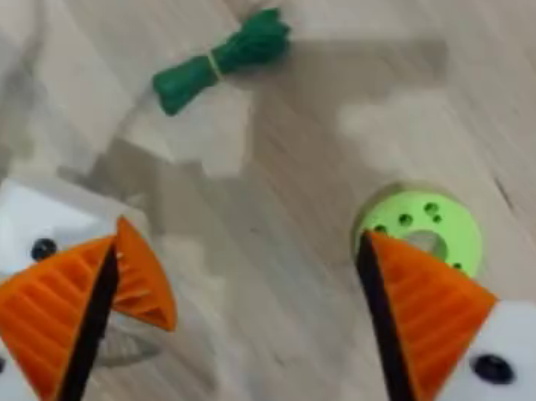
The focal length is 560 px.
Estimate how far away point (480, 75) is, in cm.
38.4
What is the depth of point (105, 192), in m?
0.417
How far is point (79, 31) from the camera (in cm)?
38.8
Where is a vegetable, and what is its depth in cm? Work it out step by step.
Position in the image: (222, 63)
Endpoints: (156, 94), (288, 26)
Size in the image = sqrt((288 - 156)^2 + (94 - 26)^2) = 148 px
Real size ≈ 9.7 cm
Depth = focal length * real size / size in the image = 560 * 9.7 / 148 = 36.7 cm
